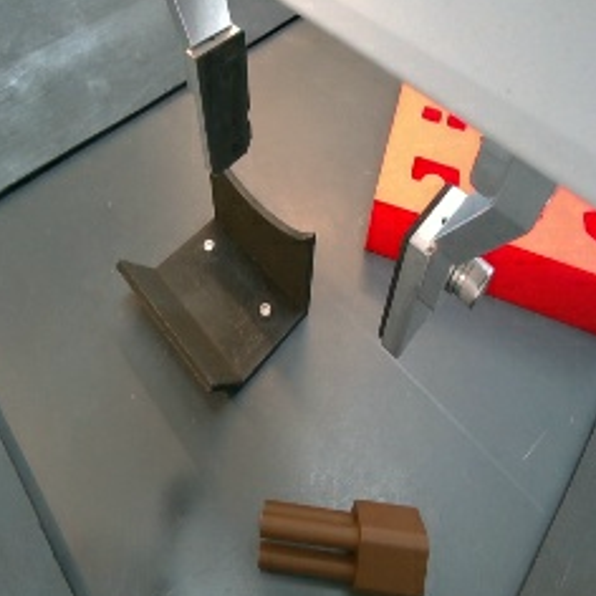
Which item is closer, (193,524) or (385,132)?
(193,524)

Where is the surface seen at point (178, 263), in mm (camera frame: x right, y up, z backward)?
(-108, 23, -353)

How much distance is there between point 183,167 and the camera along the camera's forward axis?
0.42m

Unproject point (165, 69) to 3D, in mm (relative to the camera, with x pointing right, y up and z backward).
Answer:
(-160, 207, -470)

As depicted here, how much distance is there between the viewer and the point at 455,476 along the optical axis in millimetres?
285

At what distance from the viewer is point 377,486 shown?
0.915 ft

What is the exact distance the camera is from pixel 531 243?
1.065ft

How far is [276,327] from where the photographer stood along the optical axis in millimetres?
327

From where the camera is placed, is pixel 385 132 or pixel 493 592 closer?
pixel 493 592

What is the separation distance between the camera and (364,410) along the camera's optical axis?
1.000 feet

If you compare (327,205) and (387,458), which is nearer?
(387,458)

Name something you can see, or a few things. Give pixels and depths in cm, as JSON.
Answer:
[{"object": "fixture", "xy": [226, 306], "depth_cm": 33.4}]

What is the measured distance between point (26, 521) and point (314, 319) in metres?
0.23

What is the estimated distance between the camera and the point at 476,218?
9.6 centimetres

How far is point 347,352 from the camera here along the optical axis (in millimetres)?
328

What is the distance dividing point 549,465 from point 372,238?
0.634ft

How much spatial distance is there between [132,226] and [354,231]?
0.714 feet

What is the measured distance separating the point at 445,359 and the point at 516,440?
0.07 metres
